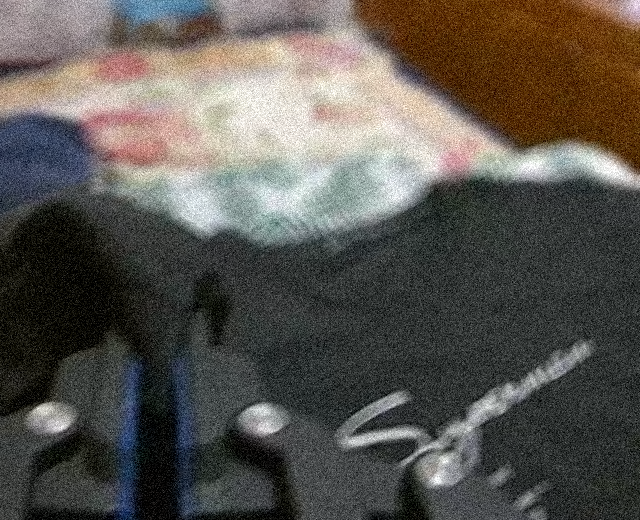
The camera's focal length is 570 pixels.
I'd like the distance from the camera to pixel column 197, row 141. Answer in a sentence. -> Pixel column 197, row 141 sits 106.3 cm from the camera.
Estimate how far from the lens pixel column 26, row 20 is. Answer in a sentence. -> The z-distance from the camera to pixel column 26, row 20 is 167.7 cm.
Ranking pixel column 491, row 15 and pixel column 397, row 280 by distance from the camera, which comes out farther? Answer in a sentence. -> Of the two, pixel column 491, row 15 and pixel column 397, row 280, the farther is pixel column 491, row 15.
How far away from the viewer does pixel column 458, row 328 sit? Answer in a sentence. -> The estimated depth of pixel column 458, row 328 from the camera is 37.3 cm.
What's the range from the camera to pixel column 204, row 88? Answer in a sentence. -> Pixel column 204, row 88 appears at a camera distance of 124.9 cm.
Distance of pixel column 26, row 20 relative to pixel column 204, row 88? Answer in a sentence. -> The vector from pixel column 204, row 88 to pixel column 26, row 20 has a length of 96.2 cm.
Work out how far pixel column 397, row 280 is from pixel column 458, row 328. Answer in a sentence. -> In the real scene, pixel column 397, row 280 and pixel column 458, row 328 are separated by 5.7 cm, point to point.
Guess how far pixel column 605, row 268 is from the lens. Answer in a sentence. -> The depth of pixel column 605, row 268 is 43.6 cm.
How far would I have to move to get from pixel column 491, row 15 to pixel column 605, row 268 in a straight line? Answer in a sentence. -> Going straight from pixel column 491, row 15 to pixel column 605, row 268 covers 153.0 cm.
